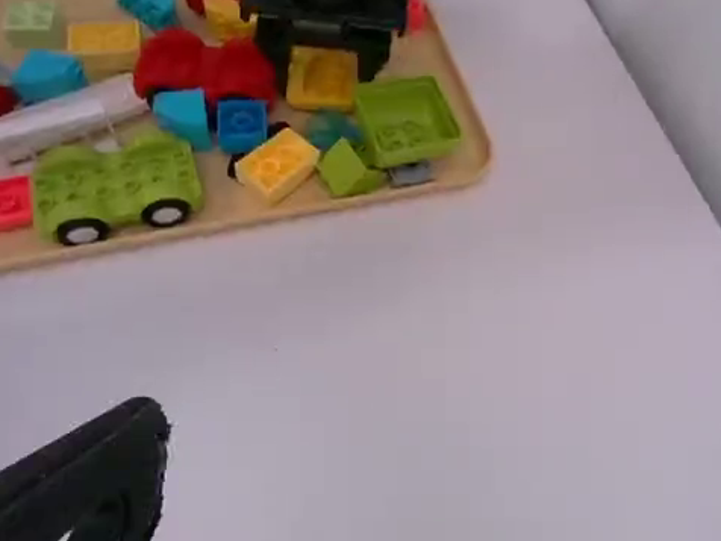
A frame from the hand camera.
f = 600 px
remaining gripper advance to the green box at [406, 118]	34.8 cm
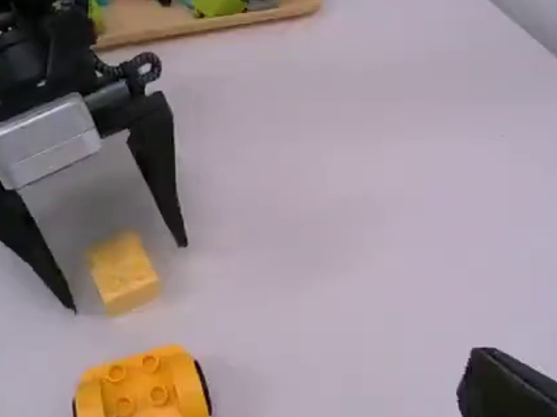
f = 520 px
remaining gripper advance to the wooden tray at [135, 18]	42.1 cm
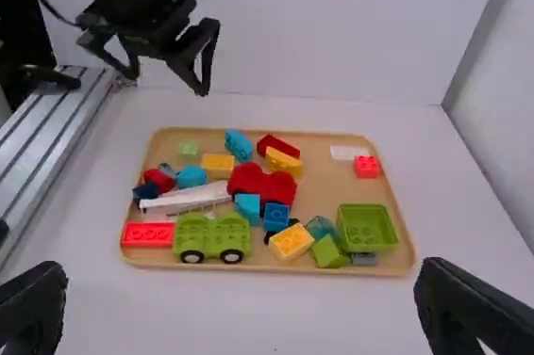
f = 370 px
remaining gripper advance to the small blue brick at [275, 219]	32.3 cm
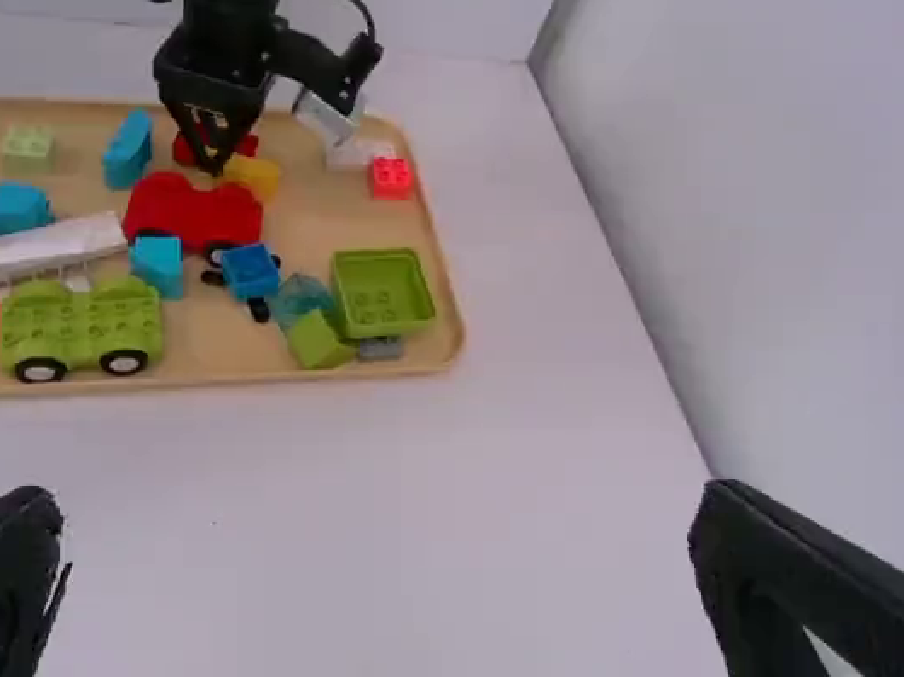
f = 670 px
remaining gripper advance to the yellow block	43.1 cm
